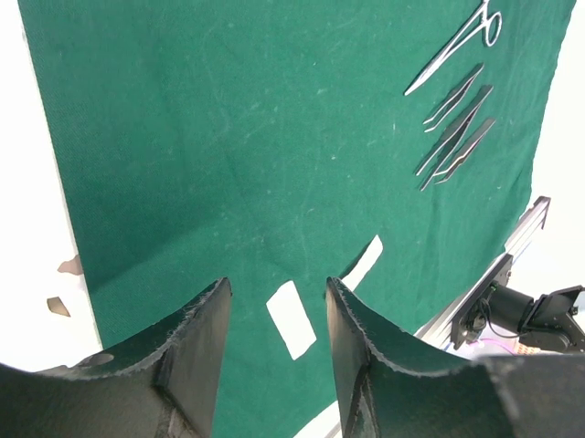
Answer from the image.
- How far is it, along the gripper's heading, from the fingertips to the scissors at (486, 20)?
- 26.2 cm
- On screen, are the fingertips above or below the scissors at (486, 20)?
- Below
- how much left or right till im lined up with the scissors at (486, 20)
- 17.8 cm right
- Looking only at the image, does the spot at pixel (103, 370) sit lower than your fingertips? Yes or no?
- Yes
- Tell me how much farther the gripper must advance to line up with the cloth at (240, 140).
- 7.0 cm
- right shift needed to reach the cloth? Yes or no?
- No
